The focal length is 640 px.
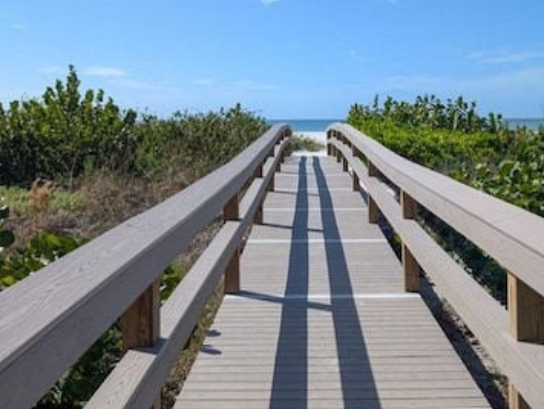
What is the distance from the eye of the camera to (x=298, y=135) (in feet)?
96.3

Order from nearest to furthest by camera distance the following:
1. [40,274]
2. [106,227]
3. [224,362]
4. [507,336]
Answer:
[40,274] < [507,336] < [224,362] < [106,227]

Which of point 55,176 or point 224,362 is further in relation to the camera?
point 55,176

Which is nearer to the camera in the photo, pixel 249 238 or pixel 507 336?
pixel 507 336

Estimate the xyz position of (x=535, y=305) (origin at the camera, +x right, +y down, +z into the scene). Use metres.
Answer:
(0.80, 0.31, 1.94)

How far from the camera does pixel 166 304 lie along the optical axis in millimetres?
2574

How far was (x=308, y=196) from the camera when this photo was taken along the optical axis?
9.74 metres

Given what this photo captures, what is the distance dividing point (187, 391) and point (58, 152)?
941cm

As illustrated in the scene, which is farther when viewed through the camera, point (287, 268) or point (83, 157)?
point (83, 157)

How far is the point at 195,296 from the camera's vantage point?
265 centimetres

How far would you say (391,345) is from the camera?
147 inches

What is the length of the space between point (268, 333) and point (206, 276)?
3.85 ft

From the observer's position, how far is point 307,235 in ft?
22.6

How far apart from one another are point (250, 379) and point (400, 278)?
79.3 inches

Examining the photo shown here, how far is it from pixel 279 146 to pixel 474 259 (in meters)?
7.43

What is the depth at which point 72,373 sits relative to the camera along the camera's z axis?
2.71 metres

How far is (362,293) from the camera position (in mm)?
4763

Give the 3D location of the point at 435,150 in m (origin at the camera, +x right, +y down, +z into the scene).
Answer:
(2.13, -0.69, 8.19)

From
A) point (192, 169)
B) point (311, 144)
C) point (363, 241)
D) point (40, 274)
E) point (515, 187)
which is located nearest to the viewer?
point (40, 274)

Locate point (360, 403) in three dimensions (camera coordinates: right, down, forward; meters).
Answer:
(0.41, 0.91, 3.05)

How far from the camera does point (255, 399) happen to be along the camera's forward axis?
3.14m

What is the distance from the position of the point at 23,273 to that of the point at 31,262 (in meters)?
0.07

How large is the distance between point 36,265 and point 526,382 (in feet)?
6.70
